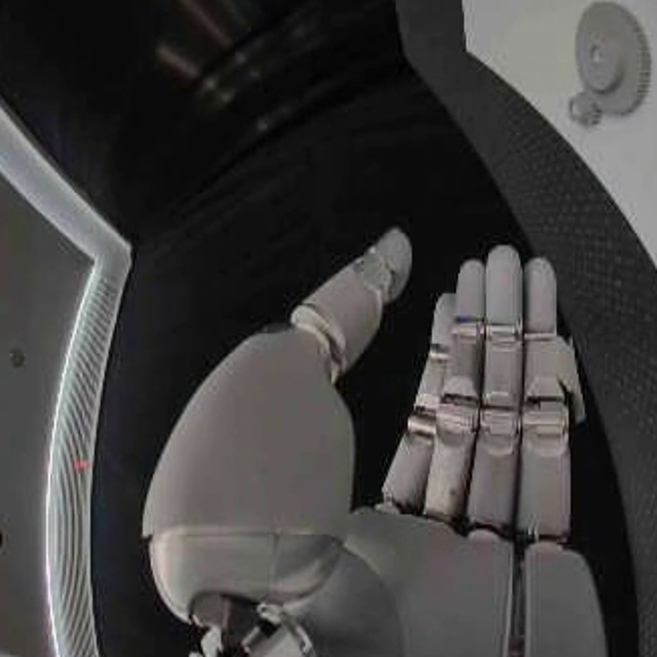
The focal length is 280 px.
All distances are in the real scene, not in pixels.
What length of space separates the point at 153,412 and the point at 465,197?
135.0cm

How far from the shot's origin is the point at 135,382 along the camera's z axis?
1180 millimetres

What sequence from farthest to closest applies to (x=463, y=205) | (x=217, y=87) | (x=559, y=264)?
(x=217, y=87), (x=463, y=205), (x=559, y=264)

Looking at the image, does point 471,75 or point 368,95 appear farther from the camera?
point 368,95

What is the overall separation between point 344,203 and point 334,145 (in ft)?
0.984

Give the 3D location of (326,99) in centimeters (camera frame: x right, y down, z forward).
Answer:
(-3.5, -88.2, 115.6)

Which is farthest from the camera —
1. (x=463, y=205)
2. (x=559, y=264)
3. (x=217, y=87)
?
(x=217, y=87)

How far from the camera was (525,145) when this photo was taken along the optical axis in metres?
0.208

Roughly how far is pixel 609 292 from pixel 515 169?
0.155 meters

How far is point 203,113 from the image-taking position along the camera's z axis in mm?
1122

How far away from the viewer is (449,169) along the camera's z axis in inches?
31.08

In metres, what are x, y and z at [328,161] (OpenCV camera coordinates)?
(-0.011, -0.539, 1.037)

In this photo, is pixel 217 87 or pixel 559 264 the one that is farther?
pixel 217 87

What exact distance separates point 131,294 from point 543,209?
1925 mm

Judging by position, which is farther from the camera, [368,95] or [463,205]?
[368,95]

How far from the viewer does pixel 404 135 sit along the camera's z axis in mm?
919

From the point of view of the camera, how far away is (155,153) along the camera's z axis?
1207mm

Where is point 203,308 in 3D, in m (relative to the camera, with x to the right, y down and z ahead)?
(-0.512, -0.070, 1.069)

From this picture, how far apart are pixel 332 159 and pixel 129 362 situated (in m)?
1.288

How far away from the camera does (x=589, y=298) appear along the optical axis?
0.551ft

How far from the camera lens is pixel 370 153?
95.5 cm

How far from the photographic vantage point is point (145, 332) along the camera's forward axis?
4.116ft

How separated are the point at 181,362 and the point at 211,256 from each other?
0.393m
